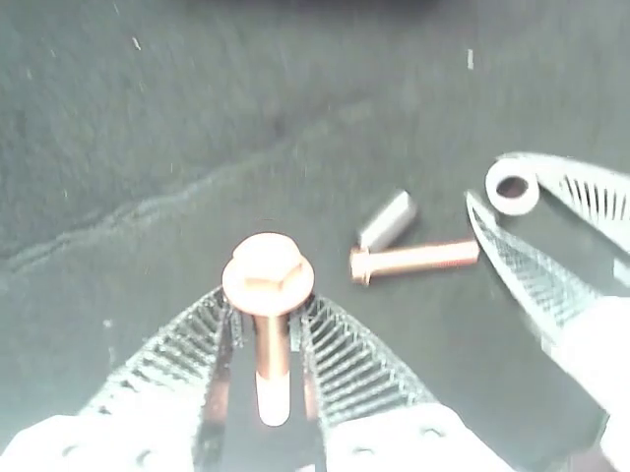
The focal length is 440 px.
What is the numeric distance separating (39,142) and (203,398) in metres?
0.26

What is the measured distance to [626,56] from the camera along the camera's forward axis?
0.24 metres

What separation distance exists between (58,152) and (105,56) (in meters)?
0.07

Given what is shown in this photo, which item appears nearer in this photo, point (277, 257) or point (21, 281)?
point (277, 257)

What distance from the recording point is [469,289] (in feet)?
0.86

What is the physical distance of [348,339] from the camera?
10.5cm

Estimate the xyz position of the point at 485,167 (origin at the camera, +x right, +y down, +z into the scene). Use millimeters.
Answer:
(97, -37, 254)

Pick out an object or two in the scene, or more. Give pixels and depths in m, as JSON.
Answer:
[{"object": "loose bolt", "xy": [414, 260], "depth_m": 0.263}, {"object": "loose sleeve", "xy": [386, 217], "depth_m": 0.262}, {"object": "black cloth", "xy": [147, 127], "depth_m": 0.271}]

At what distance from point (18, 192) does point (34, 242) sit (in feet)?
0.11

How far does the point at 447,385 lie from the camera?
271 millimetres

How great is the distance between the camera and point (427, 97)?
0.25 metres

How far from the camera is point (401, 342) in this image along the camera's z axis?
10.64 inches

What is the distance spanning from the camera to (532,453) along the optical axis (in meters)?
0.27

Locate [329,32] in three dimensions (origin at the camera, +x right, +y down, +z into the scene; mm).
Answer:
(8, -113, 254)

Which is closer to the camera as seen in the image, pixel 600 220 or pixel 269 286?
pixel 269 286

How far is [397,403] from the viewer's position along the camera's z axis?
3.47 inches

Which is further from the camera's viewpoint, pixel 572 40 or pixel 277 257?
pixel 572 40

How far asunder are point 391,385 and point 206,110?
0.715 ft
